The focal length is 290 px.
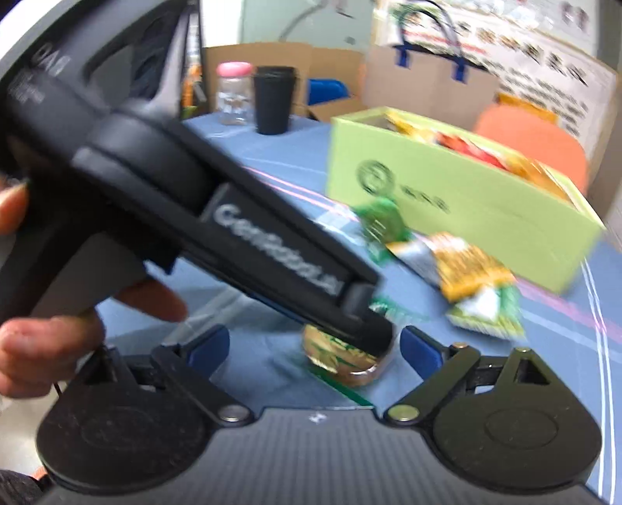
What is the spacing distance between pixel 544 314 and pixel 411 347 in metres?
0.192

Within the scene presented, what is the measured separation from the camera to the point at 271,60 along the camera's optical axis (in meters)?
0.557

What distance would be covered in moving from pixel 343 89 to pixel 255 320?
849 millimetres

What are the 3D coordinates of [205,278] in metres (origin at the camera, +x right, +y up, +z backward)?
(-0.089, -0.014, -0.210)

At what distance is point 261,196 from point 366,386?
0.135 metres

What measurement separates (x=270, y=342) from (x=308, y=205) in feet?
0.562

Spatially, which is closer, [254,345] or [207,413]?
[207,413]

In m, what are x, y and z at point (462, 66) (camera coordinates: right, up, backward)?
(0.411, 0.567, -0.633)

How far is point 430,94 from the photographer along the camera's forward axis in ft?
2.373

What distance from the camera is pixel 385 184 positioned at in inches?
10.78

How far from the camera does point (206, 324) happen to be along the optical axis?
180mm

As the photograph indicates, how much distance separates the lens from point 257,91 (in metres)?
0.437

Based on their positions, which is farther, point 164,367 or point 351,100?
point 351,100

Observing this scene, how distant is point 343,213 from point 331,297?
0.754 ft

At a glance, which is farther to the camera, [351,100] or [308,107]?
[351,100]

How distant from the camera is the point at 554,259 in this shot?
0.690 feet

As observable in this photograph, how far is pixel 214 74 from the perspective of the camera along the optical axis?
0.625 meters

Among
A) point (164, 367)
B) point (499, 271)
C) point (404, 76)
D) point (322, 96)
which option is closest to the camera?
point (164, 367)

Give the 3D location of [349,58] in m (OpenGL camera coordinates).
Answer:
(0.089, 0.642, -0.756)

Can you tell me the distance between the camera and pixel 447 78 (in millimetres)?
674

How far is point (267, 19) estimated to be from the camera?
3.555 feet

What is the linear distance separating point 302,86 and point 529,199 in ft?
1.808

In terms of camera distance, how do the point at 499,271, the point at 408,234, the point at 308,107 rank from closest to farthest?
the point at 499,271 < the point at 408,234 < the point at 308,107
